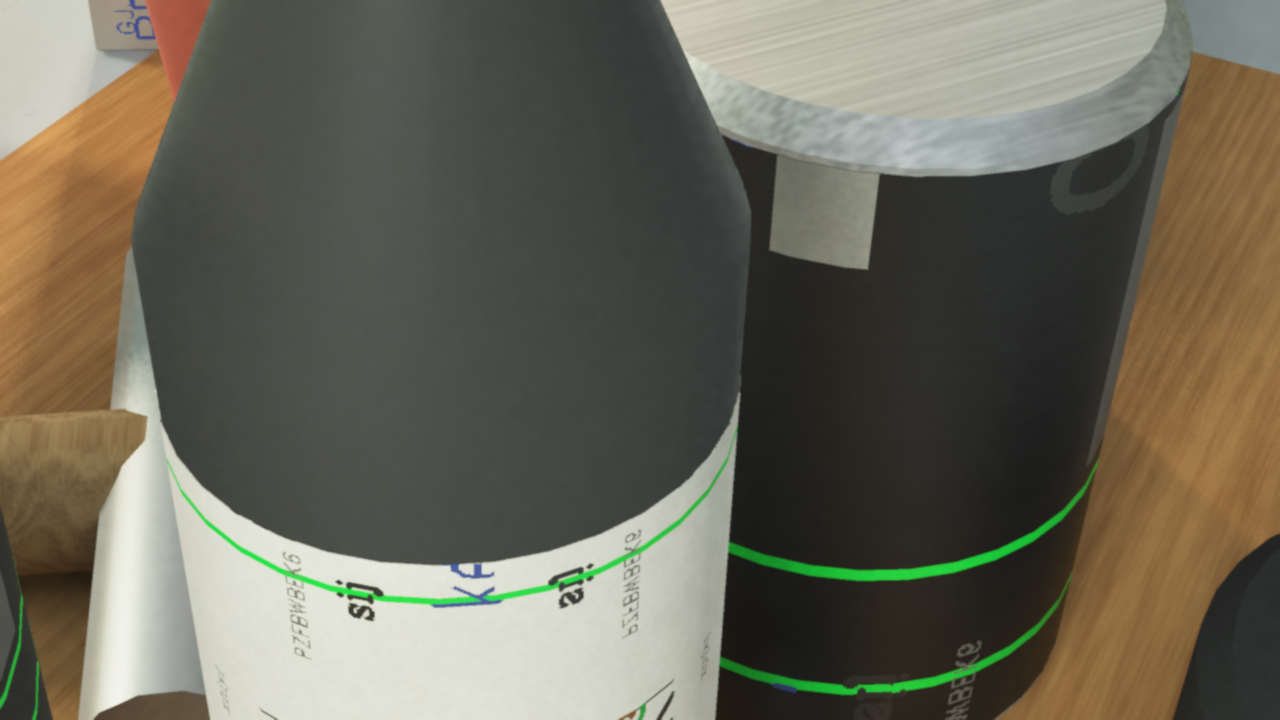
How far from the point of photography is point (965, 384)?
0.788ft

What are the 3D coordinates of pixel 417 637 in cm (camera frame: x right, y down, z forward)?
(-2.0, 2.5, 17.6)

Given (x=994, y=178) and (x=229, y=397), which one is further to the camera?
(x=994, y=178)

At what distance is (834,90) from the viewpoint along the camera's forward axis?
0.22m

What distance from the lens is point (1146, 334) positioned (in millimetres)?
369

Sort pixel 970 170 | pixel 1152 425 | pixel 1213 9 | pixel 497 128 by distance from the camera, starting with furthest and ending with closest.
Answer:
pixel 1213 9 > pixel 1152 425 > pixel 970 170 > pixel 497 128

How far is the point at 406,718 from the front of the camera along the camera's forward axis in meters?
0.18

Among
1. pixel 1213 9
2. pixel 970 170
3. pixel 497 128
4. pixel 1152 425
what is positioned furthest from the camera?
pixel 1213 9

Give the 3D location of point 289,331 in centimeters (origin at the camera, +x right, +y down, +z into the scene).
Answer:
(-2.8, -0.2, 16.0)

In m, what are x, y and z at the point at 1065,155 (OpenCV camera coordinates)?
(0.048, -0.023, 0.223)

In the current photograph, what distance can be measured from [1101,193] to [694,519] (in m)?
0.07

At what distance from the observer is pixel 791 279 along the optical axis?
23.2 cm

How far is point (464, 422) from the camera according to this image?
161 mm

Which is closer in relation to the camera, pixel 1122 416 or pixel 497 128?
pixel 497 128

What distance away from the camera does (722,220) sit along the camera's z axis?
17.3cm

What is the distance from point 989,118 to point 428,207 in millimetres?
87

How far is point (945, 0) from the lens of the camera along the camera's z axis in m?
0.24

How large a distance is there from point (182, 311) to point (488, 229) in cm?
2.9

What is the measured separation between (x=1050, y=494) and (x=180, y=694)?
11.8 cm

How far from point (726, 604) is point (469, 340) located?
120 mm

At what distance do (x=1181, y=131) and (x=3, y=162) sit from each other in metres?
0.25

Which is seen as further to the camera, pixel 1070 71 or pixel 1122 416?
pixel 1122 416

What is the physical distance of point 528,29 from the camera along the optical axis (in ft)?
0.50
